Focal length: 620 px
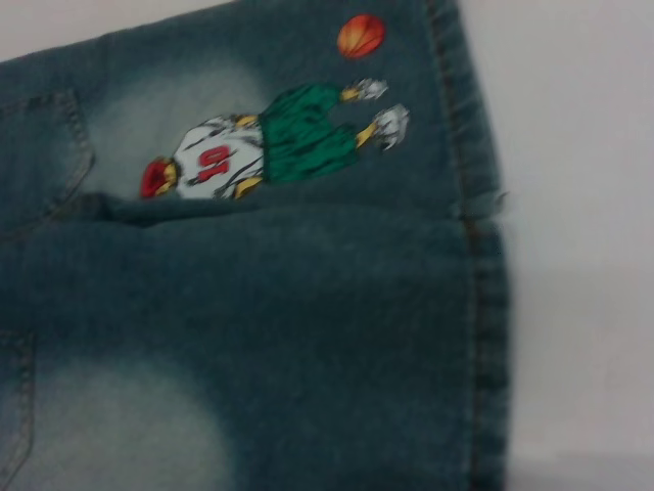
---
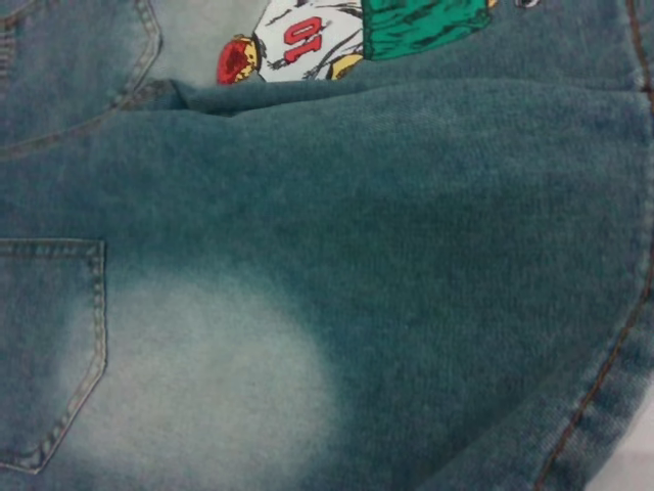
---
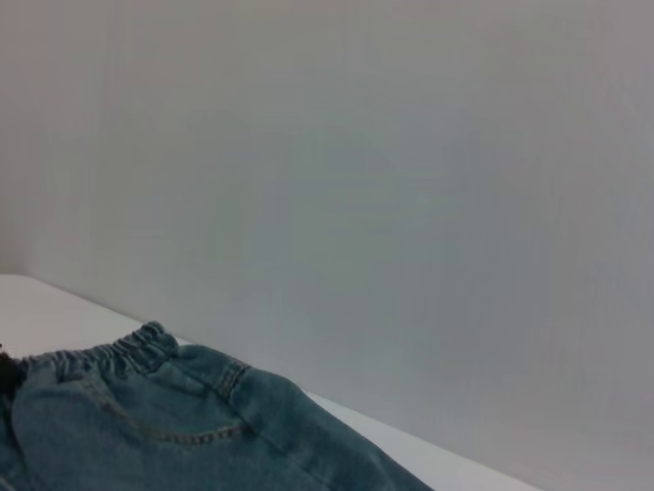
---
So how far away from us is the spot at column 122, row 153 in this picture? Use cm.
Approx. 63.5 cm
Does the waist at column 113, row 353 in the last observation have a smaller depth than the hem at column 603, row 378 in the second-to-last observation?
No
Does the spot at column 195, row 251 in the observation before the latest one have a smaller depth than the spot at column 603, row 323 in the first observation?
No
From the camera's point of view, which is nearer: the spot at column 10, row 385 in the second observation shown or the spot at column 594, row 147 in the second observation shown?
The spot at column 594, row 147 in the second observation shown
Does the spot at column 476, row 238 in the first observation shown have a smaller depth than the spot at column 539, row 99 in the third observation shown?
Yes
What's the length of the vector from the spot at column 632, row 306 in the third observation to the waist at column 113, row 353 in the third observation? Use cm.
Approx. 37.4 cm
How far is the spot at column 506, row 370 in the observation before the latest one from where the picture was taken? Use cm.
Approx. 20.9 cm
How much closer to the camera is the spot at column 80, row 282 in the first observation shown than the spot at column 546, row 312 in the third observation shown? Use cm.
8.2 cm
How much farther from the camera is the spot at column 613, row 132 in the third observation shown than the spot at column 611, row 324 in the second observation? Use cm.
17.4 cm
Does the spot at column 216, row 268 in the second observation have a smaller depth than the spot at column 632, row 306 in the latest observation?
Yes
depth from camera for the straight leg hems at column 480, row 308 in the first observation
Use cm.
Approx. 25.2 cm
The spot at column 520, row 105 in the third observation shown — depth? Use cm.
Approx. 40.2 cm
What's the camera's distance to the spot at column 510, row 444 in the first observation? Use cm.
Approx. 23.3 cm
